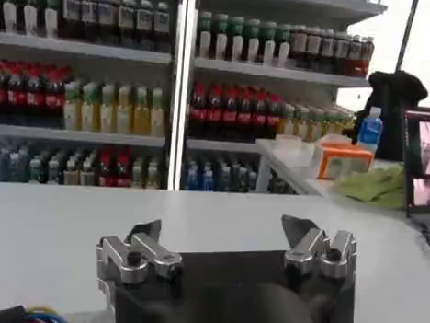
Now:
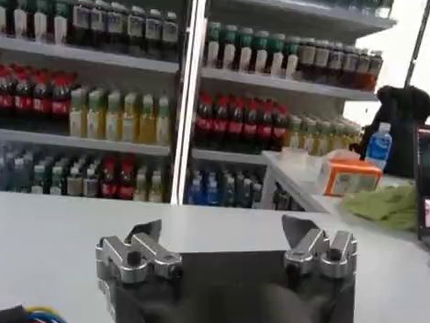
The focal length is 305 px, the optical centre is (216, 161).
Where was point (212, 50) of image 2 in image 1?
[204, 40]
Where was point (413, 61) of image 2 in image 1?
[404, 46]
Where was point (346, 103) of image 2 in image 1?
[339, 90]
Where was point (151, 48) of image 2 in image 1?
[143, 39]
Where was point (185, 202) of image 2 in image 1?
[181, 192]
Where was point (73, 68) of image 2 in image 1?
[65, 61]
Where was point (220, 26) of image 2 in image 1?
[212, 15]
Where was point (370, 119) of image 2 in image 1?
[363, 105]
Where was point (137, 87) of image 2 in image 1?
[130, 79]
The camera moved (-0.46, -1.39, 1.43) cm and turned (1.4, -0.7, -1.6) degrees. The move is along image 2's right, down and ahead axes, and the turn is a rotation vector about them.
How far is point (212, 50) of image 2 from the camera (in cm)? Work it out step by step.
In image 1: (204, 40)
Lens distortion: small
With the camera's turn undone = (204, 40) rotated by (-1.4, 0.7, 1.6) degrees = (211, 48)
Parallax in y = 48 - 50 = -2 px, too small to triangulate
Depth ≈ 129.5 cm
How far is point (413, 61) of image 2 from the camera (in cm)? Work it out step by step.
In image 1: (404, 46)
Lens distortion: small
With the camera's turn undone = (404, 46) rotated by (-1.4, 0.7, 1.6) degrees = (411, 59)
Parallax in x = 411 - 413 = -2 px, too small to triangulate
Depth ≈ 134.0 cm
